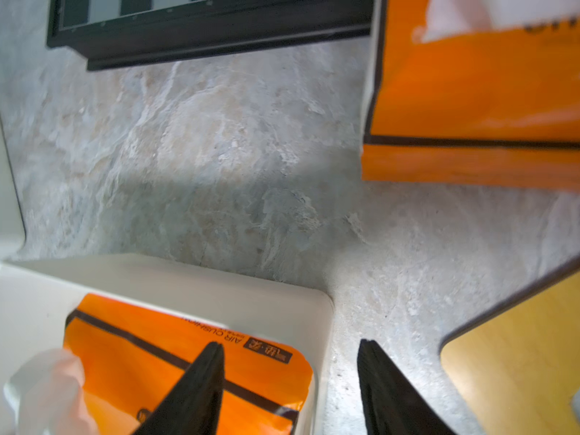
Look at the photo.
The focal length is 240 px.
deeper object, the worktop at (x=197, y=150) vs the point at (x=466, y=247) - the worktop at (x=197, y=150)
deeper object, the point at (x=444, y=340) vs the point at (x=23, y=70) - the point at (x=23, y=70)
deeper object, the point at (x=353, y=70) vs the point at (x=153, y=137) - the point at (x=153, y=137)
the point at (x=220, y=238) depth from viewpoint - 0.208 m
distance from the point at (x=444, y=340) to the worktop at (x=197, y=150) - 0.234 m
direct distance the point at (x=153, y=137)–the point at (x=353, y=70) - 0.185 m
